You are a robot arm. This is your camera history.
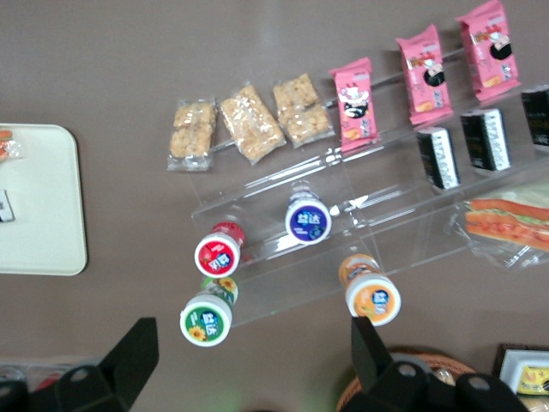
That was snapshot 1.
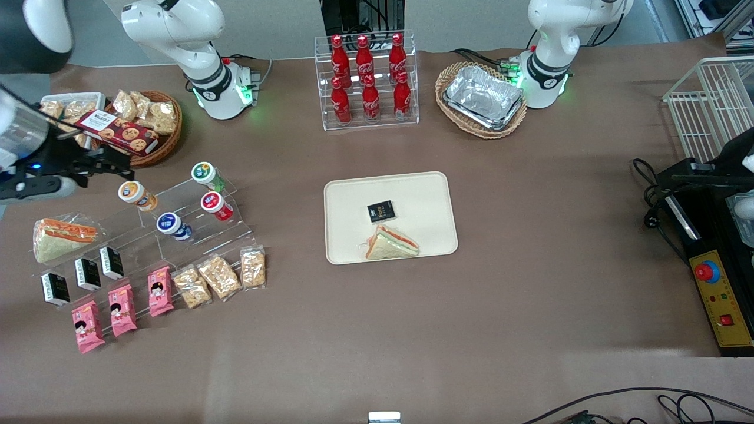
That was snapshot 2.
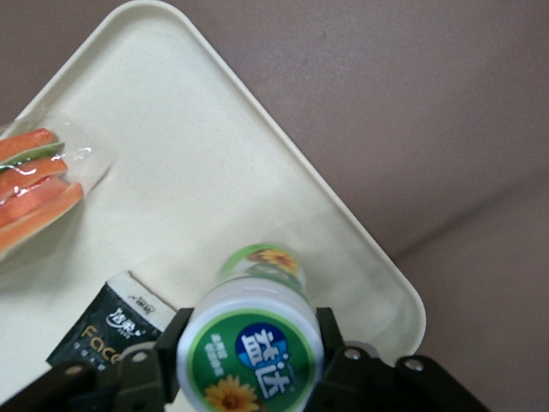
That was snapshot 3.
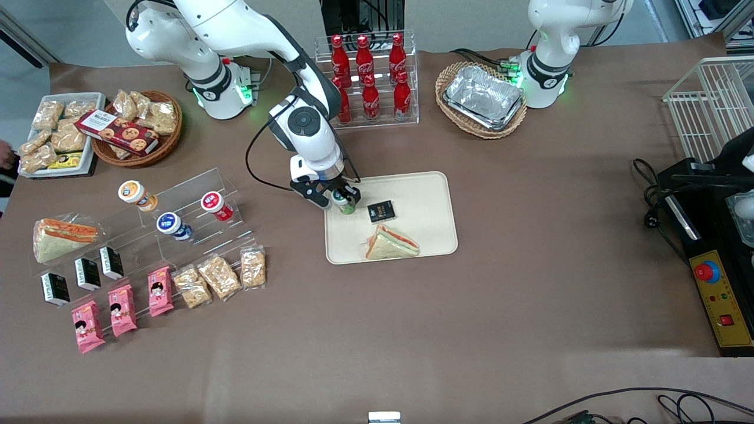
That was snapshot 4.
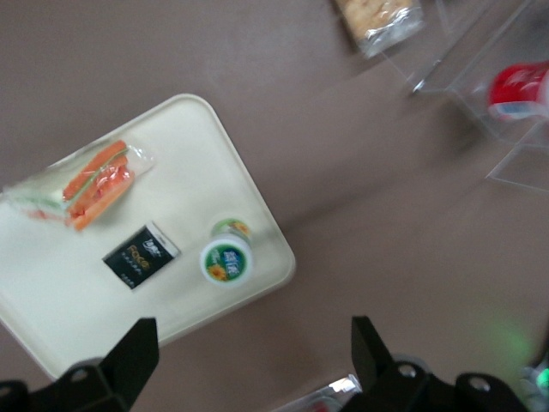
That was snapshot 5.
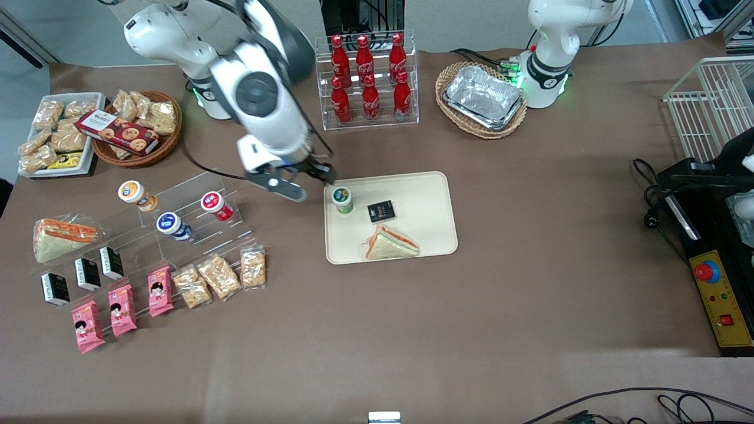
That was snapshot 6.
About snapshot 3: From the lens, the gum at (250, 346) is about 11.5 cm away.
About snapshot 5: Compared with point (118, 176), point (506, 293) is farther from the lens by 9.4 cm.
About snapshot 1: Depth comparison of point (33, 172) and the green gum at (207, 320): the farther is point (33, 172).
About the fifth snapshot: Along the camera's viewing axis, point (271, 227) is 42.6 cm out.
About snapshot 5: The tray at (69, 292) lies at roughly 43.6 cm from the camera.
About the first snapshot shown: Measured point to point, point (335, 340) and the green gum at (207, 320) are 33.5 cm apart.
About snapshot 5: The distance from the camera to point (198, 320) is 45.7 cm.
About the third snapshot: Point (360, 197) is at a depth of 19.5 cm.
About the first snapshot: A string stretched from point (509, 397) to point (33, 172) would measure 68.7 cm.
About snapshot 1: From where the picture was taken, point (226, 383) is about 63.3 cm away.
